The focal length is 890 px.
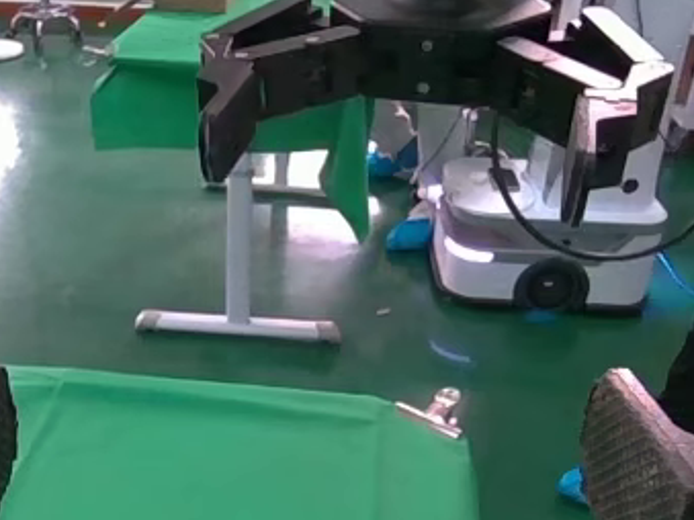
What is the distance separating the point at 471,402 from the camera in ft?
7.584

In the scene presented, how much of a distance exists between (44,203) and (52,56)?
6.384 feet

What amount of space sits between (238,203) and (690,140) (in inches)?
101.28

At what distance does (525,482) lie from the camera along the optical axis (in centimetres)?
205.0

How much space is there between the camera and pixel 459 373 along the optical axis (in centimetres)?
242.0

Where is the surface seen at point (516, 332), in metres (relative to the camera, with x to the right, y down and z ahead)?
(0.480, 0.215, 2.629)

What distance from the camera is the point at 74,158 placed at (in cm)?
358.5

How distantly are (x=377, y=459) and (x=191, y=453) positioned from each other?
187 mm

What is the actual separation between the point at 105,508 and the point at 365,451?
267 millimetres

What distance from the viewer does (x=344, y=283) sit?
2820 mm

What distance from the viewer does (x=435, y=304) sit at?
8.986ft

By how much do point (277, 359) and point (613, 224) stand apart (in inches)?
38.87

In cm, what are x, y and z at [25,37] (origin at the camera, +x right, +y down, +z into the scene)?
(-185.6, -127.7, 509.1)

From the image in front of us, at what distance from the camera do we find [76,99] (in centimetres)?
423.4

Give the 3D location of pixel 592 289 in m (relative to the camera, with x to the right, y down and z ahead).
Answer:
(0.701, 0.093, 2.678)

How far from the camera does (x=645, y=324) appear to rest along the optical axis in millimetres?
2725

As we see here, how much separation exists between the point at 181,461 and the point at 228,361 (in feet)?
5.084

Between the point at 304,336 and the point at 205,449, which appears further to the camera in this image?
the point at 304,336

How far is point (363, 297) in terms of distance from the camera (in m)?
2.741
